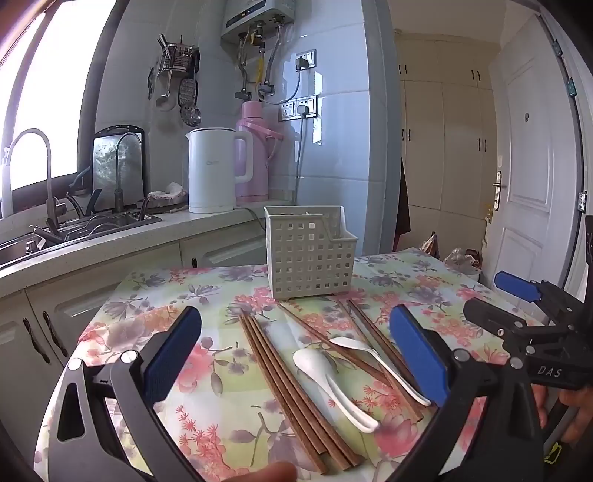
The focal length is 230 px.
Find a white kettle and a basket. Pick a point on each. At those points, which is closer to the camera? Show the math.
White kettle: pixel (213, 180), depth ≈ 59.7 cm
Basket: pixel (311, 248), depth ≈ 36.2 cm
Comparison: 36.2 < 59.7
Answer: basket
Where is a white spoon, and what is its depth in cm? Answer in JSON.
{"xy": [310, 360], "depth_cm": 23.7}
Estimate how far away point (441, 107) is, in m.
1.673
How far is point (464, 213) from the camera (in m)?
1.848
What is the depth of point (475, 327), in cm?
27.8
